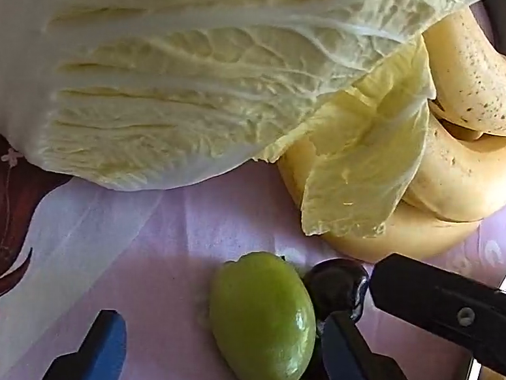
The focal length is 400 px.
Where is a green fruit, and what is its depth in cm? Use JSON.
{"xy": [260, 308], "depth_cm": 13.2}
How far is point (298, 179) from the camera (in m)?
0.15
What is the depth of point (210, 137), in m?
0.09
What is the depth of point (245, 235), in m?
0.17
